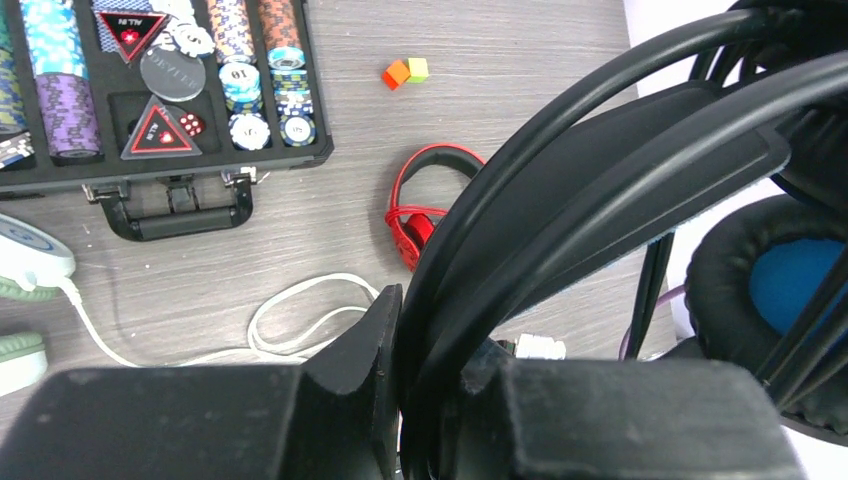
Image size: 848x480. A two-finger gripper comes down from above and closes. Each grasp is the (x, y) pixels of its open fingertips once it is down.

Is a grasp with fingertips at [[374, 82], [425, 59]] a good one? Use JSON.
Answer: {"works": true}

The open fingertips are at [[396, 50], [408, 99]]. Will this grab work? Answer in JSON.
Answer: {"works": true}

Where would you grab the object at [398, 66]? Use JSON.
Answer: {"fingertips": [[395, 57], [409, 91]]}

